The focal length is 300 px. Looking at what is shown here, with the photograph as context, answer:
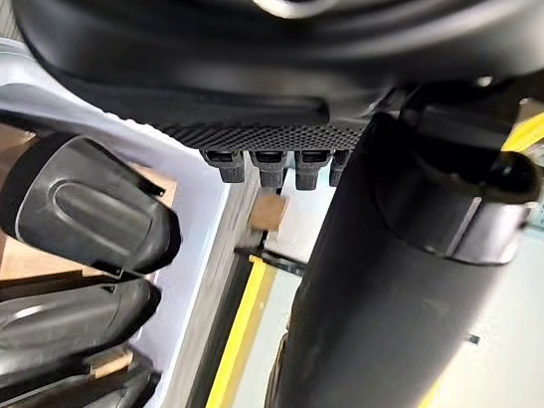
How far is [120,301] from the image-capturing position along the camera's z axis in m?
0.45

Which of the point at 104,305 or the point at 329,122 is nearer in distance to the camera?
the point at 329,122

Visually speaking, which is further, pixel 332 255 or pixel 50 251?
pixel 50 251

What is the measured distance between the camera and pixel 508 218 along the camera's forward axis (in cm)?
5.0

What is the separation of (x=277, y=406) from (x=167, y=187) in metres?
0.48

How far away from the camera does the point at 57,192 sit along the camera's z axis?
0.34m

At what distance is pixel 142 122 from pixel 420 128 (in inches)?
2.47

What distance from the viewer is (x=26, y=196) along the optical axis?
0.33m

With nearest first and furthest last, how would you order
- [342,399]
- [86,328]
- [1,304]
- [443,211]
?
[443,211] < [342,399] < [1,304] < [86,328]

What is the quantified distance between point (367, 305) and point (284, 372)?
4.1 centimetres

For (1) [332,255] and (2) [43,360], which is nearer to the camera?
(1) [332,255]

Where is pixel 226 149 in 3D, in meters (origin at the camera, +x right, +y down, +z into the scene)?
(-0.017, -0.019, 0.111)

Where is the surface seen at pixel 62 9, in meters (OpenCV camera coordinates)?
(-0.030, -0.028, 0.046)

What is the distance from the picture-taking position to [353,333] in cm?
6.6

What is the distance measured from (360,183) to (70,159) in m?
0.38

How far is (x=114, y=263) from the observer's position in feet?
1.41

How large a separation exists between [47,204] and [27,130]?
4.33 inches

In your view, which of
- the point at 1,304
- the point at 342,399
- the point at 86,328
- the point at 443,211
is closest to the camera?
the point at 443,211

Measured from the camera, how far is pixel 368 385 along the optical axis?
0.235ft

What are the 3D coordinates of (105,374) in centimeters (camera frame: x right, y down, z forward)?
(-24.4, 25.2, 45.5)

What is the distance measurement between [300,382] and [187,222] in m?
0.51

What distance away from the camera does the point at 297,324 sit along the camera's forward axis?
0.08 m

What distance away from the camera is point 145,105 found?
6.4 cm
